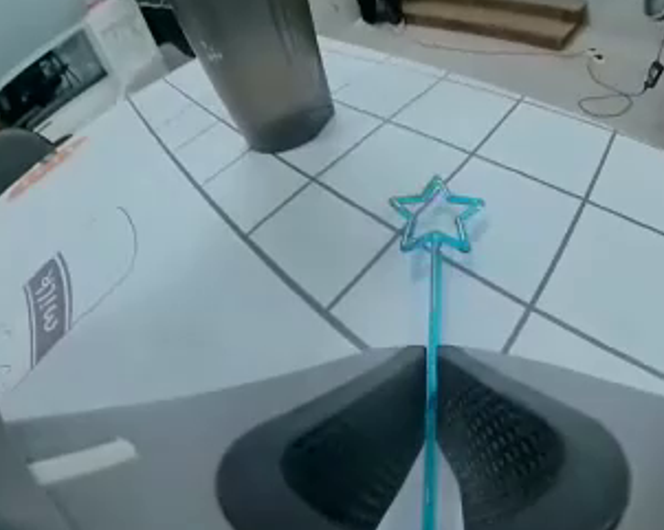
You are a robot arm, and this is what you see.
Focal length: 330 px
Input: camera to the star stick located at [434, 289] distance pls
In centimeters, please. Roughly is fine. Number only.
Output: 13
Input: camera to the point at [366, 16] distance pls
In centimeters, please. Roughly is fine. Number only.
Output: 212
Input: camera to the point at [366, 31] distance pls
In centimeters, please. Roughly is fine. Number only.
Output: 222
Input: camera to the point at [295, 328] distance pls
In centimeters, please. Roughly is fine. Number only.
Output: 15
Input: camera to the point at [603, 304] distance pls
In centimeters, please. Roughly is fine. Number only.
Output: 11
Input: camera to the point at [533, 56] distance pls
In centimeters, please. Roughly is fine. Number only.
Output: 147
